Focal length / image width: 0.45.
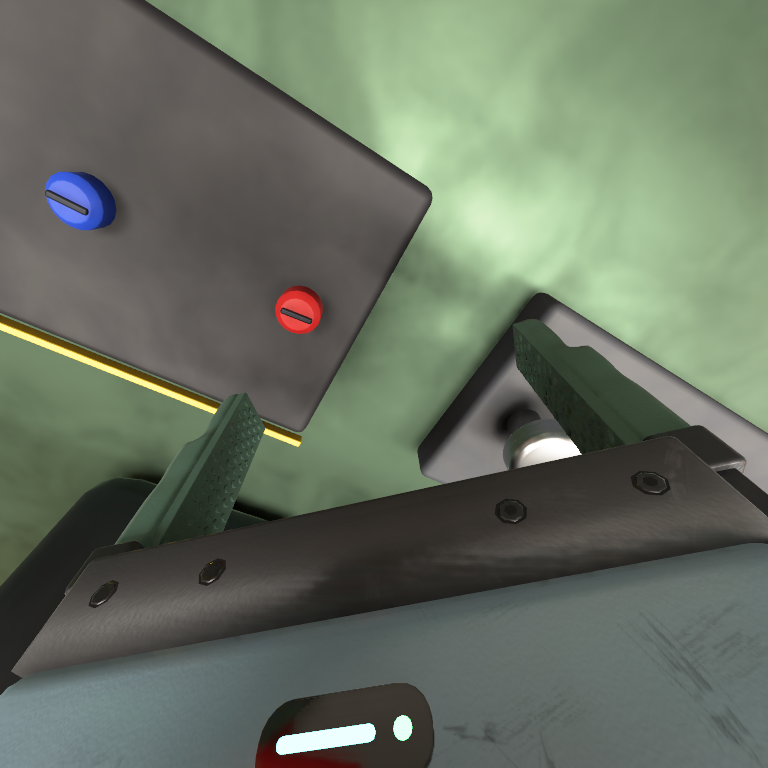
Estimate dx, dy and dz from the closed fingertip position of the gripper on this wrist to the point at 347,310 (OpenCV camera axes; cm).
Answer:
(-1.5, -3.2, 1.8)

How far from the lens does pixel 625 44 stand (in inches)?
5.59

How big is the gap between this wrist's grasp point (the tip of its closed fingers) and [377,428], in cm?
8.2

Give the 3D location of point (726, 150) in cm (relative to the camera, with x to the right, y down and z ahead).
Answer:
(15.0, -10.2, 16.0)

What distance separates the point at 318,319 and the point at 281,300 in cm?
1.7

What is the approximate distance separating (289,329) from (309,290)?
0.019 meters

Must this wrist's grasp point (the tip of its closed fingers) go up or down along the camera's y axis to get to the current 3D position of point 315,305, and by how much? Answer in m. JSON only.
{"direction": "up", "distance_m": 0.032}

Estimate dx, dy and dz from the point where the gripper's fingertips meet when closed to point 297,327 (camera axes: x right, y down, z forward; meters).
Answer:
(-0.037, -0.023, 0.009)

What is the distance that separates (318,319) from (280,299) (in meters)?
0.018

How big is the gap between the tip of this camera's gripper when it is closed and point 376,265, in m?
0.051

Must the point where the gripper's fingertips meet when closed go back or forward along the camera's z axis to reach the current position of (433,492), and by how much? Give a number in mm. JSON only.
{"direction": "back", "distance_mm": 89}

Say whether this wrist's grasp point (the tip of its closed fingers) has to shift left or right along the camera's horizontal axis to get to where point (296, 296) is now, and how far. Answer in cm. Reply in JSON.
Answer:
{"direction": "left", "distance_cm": 3.6}

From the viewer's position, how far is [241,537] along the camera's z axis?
0.067 metres

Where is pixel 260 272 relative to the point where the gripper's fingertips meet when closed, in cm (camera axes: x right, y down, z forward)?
(-5.3, -4.7, 0.8)

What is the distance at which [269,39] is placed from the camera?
5.44 inches

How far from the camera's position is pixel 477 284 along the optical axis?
186mm

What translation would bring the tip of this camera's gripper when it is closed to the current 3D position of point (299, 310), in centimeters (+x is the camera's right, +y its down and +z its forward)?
(-3.5, -3.0, 0.6)

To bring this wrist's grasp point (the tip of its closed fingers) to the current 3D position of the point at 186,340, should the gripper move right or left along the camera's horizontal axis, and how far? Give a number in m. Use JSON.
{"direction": "left", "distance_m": 0.093}

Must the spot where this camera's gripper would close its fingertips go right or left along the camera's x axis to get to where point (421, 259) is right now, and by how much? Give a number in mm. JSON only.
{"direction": "right", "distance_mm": 20}

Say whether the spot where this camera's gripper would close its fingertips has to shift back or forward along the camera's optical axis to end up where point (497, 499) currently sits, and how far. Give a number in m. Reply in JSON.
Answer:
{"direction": "back", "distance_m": 0.093}
